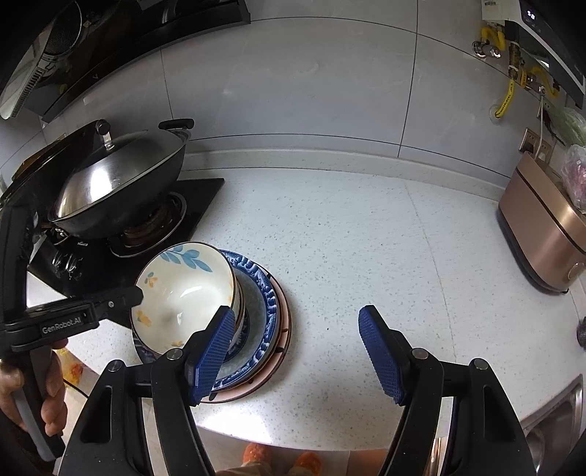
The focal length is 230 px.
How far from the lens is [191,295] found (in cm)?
22.3

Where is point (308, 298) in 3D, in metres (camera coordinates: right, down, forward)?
(0.018, 0.065, 0.302)

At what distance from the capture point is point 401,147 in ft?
1.502

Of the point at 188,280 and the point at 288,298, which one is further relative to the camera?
the point at 288,298

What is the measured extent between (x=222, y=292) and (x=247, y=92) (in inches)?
17.12

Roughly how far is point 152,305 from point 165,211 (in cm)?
28.9

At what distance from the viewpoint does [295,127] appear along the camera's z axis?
0.466m

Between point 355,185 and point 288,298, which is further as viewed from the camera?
point 355,185

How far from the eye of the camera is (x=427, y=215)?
0.417 metres

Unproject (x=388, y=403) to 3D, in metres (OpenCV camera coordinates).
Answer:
(0.107, 0.177, 0.201)

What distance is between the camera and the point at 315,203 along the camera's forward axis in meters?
0.439

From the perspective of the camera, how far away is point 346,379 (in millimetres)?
226

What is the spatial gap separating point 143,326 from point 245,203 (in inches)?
12.80

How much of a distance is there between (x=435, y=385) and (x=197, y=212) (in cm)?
45.5

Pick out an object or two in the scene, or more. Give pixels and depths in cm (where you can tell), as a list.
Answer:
- copper-coloured appliance [541, 227]
- steel sink [556, 424]
- lidded wok [121, 186]: 21.9 cm
- pink plate [279, 351]: 20.9 cm
- white flower bowl [182, 293]: 22.0 cm
- blue-patterned plate [262, 304]: 22.4 cm

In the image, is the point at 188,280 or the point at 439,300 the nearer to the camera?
the point at 188,280

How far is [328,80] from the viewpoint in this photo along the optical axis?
0.371m

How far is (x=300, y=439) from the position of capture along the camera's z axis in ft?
0.589
